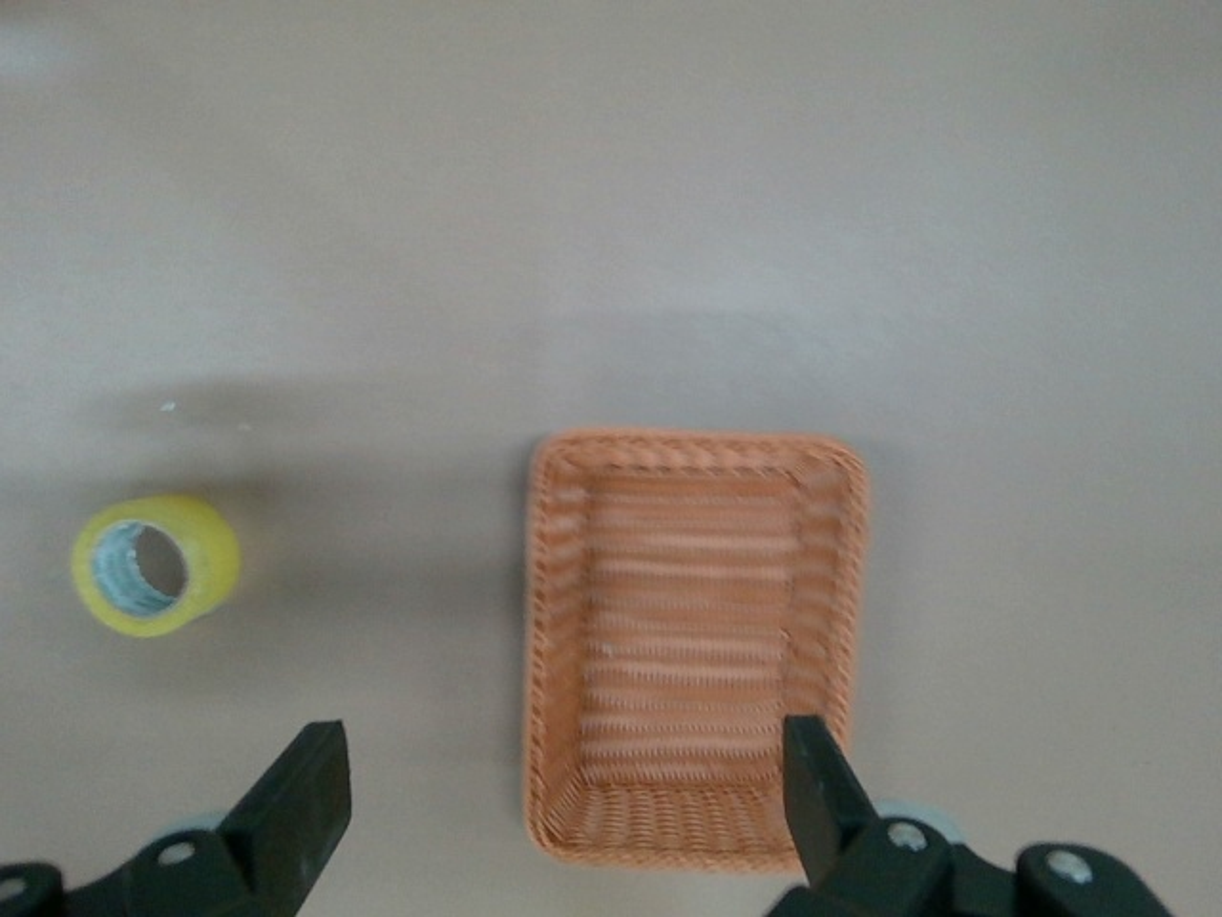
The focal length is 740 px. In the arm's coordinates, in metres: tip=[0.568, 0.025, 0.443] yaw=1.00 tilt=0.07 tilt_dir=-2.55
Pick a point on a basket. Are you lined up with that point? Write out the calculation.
Basket: at (694, 587)
Spot straight below the gripper: (629, 488)
Gap right in the picture ≈ 0.052 m
Gap up in the picture ≈ -0.081 m
Picture right, in the arm's axes = (cos(yaw), sin(yaw)) = (cos(1.00), sin(1.00)) = (0.540, 0.841)
Picture up, in the arm's axes = (-sin(yaw), cos(yaw)) = (-0.841, 0.540)
Move = gap right × picture right + gap up × picture up = 0.052 × (0.540, 0.841) + (-0.081) × (-0.841, 0.540) = (0.096, 0.000) m
New position = tip + move = (0.568, 0.025) + (0.096, 0.000) = (0.664, 0.025) m
Length of the move = √(0.096² + 0.000²) = 0.096 m
Lined up (within 0.02 m)? 0.096 ≥ 0.02, so no
